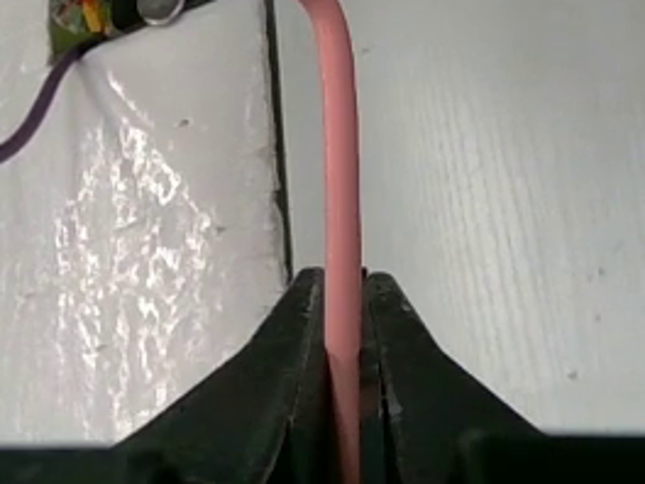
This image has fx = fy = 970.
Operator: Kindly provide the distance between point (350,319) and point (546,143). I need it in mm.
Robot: Approximately 239 millimeters.
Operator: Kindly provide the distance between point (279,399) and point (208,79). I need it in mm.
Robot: Approximately 346 millimeters.
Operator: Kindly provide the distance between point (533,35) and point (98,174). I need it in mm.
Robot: Approximately 214 millimeters.
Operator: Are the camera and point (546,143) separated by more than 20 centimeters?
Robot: Yes.
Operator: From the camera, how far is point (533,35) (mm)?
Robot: Approximately 349 millimeters.
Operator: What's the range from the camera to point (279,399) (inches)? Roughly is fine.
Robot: Approximately 4 inches.
